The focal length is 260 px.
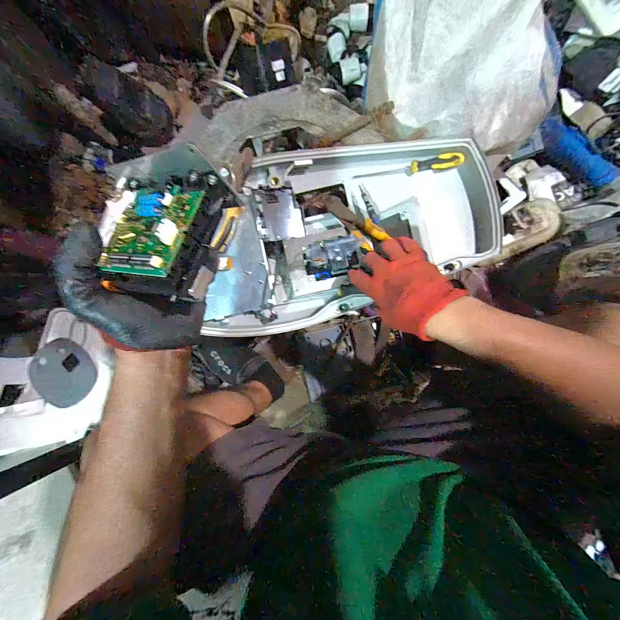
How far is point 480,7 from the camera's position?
1.434 feet

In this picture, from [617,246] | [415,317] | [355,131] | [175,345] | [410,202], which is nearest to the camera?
[175,345]

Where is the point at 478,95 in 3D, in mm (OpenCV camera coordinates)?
(305, -388, 478)

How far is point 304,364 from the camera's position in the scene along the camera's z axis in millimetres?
811

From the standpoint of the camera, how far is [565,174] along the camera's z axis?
711 millimetres

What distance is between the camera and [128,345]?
227 mm

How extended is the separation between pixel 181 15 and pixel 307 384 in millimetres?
1165

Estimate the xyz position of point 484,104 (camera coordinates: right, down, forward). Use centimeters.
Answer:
(32.6, -38.4, 49.3)

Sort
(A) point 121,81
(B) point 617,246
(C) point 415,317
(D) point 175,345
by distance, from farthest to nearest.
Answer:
(A) point 121,81, (B) point 617,246, (C) point 415,317, (D) point 175,345

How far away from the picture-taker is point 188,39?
2.705 feet

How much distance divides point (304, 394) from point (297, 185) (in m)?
0.585

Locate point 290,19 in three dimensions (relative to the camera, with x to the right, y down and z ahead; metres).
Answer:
(-0.068, -0.985, 0.895)

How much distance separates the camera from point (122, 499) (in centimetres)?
22.9

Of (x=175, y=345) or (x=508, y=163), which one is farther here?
(x=508, y=163)

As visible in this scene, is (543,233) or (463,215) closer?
(463,215)

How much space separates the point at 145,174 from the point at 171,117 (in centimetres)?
89.3

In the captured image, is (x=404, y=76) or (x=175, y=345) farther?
(x=404, y=76)

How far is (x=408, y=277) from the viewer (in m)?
0.328

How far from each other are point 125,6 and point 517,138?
3.584 feet

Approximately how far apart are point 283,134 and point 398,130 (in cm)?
24.0

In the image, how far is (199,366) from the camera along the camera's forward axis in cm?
70.1

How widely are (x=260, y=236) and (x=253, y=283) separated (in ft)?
0.257

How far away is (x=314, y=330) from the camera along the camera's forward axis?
2.667ft
